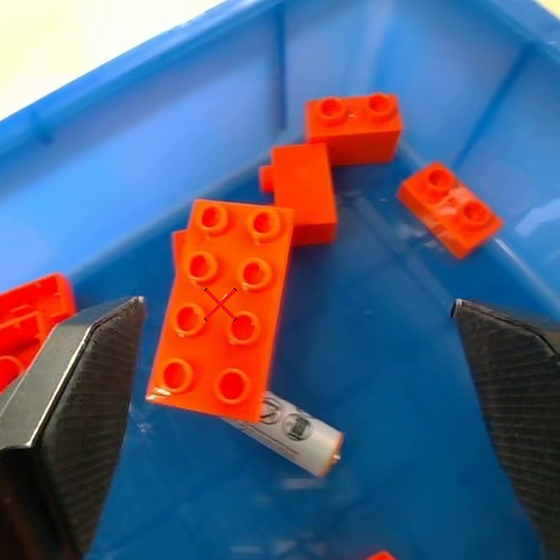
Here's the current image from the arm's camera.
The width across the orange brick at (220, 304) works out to 3.1 centimeters.
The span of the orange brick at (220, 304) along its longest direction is 6.2 centimeters.
